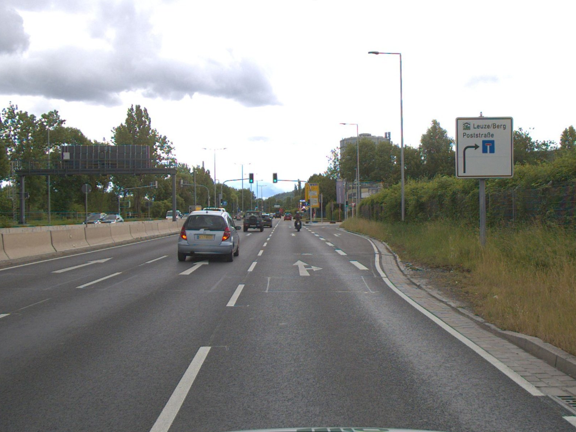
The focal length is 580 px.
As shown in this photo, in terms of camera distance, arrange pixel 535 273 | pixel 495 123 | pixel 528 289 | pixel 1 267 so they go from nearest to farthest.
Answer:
pixel 528 289 → pixel 535 273 → pixel 1 267 → pixel 495 123

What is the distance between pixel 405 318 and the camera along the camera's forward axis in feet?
28.3

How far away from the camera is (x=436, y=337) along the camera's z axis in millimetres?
7251

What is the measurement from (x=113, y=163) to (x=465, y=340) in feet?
192

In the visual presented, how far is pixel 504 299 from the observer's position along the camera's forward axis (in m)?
9.19

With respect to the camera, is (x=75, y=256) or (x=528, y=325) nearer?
(x=528, y=325)

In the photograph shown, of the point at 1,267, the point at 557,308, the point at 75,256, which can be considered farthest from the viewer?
the point at 75,256

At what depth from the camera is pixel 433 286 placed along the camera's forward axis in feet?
41.5

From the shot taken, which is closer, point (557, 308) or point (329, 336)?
point (329, 336)

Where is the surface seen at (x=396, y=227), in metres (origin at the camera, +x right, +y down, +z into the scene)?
(6.45, 0.65, 34.15)

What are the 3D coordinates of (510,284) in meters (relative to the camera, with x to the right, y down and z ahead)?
(4.36, 1.28, 11.24)

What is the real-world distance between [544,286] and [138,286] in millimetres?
8069

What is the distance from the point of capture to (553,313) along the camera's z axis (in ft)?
25.5

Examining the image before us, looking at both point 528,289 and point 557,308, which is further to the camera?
point 528,289

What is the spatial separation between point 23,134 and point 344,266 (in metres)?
67.7

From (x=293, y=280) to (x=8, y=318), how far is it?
21.5 feet

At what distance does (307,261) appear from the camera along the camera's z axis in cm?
1927

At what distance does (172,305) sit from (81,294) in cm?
232

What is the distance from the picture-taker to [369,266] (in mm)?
17057

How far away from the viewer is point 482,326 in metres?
8.11

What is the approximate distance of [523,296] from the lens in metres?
9.83

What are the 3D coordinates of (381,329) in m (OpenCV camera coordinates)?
(1.24, 1.44, 7.71)

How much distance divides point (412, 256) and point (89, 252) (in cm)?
1223
